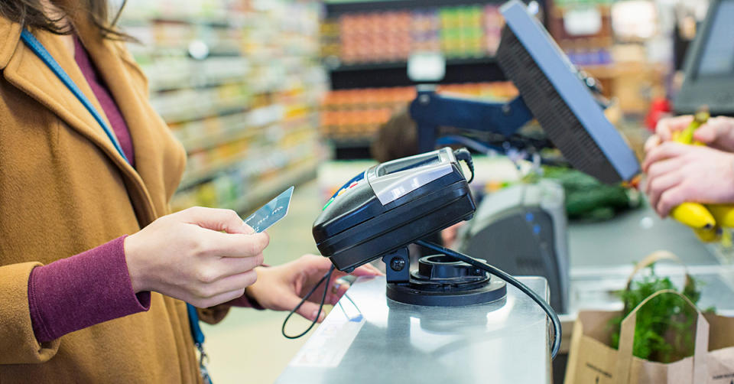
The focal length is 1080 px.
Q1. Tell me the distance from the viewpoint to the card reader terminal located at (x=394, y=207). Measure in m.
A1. About 1.114 m

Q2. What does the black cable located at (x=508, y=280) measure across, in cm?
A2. About 0.6 cm

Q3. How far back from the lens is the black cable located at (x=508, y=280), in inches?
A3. About 45.8 in

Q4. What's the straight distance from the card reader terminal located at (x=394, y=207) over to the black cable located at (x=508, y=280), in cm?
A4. About 15.5 cm

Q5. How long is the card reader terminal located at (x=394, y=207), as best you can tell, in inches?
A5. About 7.1 in

